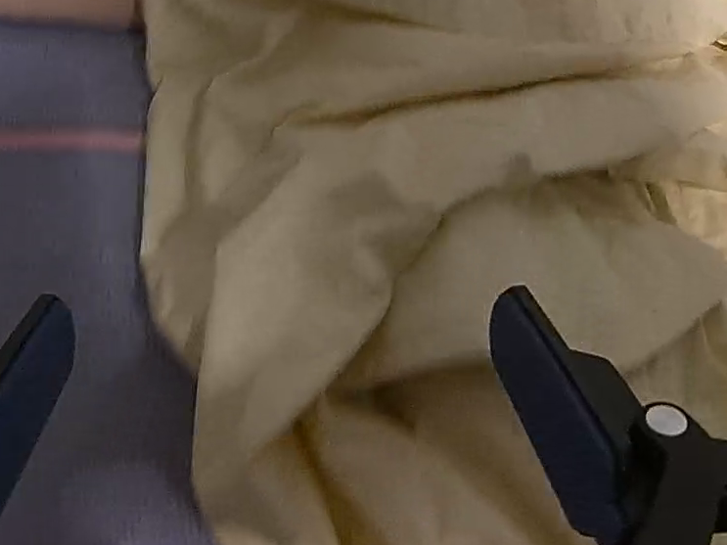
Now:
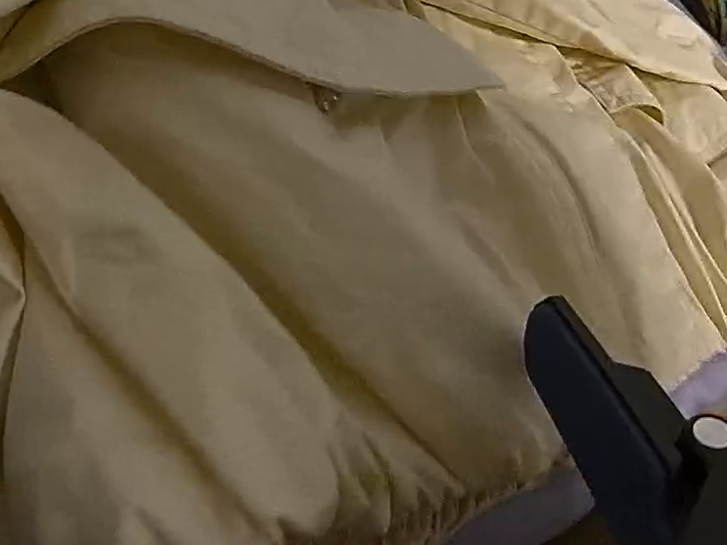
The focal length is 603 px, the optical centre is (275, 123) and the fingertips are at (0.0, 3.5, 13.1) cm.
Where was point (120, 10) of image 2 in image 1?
[453, 344]
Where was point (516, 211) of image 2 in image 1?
out of view
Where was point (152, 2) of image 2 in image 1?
[477, 333]
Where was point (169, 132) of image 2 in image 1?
[488, 431]
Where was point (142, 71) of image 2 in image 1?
[460, 370]
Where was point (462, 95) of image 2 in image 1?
[708, 312]
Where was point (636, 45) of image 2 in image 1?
out of view
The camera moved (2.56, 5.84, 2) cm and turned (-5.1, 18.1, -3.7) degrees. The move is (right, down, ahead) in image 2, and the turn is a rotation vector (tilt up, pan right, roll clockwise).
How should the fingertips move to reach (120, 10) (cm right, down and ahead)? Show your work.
Match in image 1: (453, 344)
Lens distortion: significant, but it mostly cancels in the depth
Without the rotation = (453, 344) rotated by (5.1, -18.1, 3.7) degrees = (244, 282)
Parallax in y = 282 - 10 = 272 px
Pixels from centre = 282 - 123 = 159 px
Depth = (focal length × move down - pixels from centre × move ahead) / parallax = (603 × 5.84 - 159 × 2) / 272 = (3521.52 - 318) / 272 = 3203.52 / 272 = 11.8 cm
Right of the camera = (x - centre x) × depth / focal length = (120 - 275) × 11.8 / 603 = -3.0 cm
Down from the camera = (y - centre y) × depth / focal length = (10 - 123) × 11.8 / 603 = -2.2 cm
Offset = (right, down, depth) - fingertips = (-3.0, -2.2, 11.8) - (0.0, 3.5, 13.1) = (-3.0, -5.7, -1.3) cm
Is that point where the fingertips would close? no
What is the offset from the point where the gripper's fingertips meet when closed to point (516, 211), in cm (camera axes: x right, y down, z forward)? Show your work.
Match in image 1: out of view, so can't triangulate
Depth by eye ≈ 16.3 cm
Right of the camera ≈ 7.0 cm
Down from the camera ≈ 2.6 cm
Offset = (right, down, depth) - fingertips = (7.0, 2.6, 16.3) - (0.0, 3.5, 13.1) = (7.0, -0.9, 3.2) cm
Is that point where the fingertips would close? no
